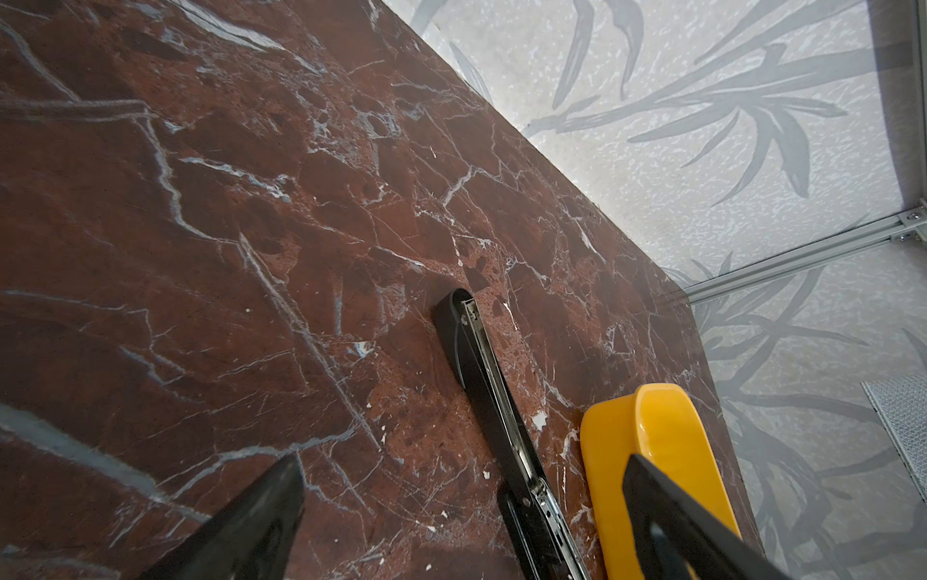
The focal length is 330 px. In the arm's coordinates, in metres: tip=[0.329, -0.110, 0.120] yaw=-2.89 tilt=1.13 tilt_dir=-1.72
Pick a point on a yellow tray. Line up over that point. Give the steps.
Yellow tray: at (632, 426)
Going straight down, the gripper lands at: (321, 482)
Gap right in the image ≈ 0.225 m
Gap up in the image ≈ 0.036 m
Image right, in the arm's axes = (cos(yaw), sin(yaw)) = (cos(-2.89), sin(-2.89)) = (-0.969, -0.249)
Image up, in the arm's axes = (-sin(yaw), cos(yaw)) = (0.249, -0.969)
Move = gap right * image right + gap up * image up = 0.225 * (-0.969, -0.249) + 0.036 * (0.249, -0.969) = (-0.209, -0.091) m
New position = tip + move = (0.329, -0.110) + (-0.209, -0.091) = (0.120, -0.201) m
Length of the move = sqrt((-0.209)^2 + (-0.091)^2) = 0.228 m
Lined up already (within 0.02 m)? 0.228 >= 0.02, so no
